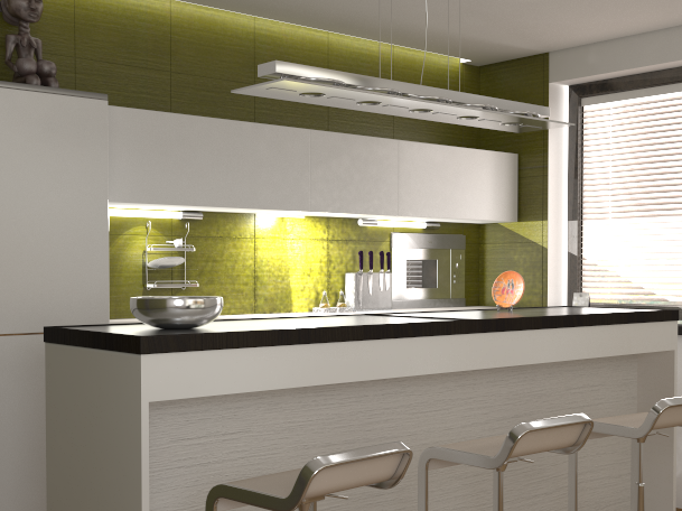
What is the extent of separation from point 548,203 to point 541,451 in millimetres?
3198

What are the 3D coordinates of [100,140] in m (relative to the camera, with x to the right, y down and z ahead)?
(-1.04, -0.49, 4.30)

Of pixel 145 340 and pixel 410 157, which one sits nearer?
pixel 145 340

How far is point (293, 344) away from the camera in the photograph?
326cm

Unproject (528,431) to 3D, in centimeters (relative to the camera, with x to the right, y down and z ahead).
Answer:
(57, 54, 303)

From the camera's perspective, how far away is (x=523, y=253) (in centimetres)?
632

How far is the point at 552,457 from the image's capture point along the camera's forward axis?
4.50 meters

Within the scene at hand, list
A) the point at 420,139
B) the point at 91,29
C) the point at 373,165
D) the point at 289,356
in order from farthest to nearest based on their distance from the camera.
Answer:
the point at 420,139, the point at 373,165, the point at 91,29, the point at 289,356

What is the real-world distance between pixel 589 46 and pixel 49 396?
3993 millimetres

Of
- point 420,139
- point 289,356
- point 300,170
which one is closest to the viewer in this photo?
point 289,356

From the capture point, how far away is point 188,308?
322 cm

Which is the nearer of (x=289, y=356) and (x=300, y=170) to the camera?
(x=289, y=356)

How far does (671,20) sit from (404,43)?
1.50 metres

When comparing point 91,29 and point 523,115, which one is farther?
point 91,29

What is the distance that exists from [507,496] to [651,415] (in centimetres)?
93

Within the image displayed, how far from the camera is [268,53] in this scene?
548cm

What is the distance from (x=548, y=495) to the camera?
14.7 feet

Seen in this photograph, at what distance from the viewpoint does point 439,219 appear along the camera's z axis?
599 cm

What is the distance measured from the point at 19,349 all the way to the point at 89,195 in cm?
71

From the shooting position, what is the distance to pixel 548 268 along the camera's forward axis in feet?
20.3

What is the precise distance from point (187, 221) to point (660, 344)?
7.94 feet

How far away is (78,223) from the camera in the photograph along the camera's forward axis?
13.9 feet

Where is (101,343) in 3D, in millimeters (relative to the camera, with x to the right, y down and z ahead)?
(-744, 273, 3071)
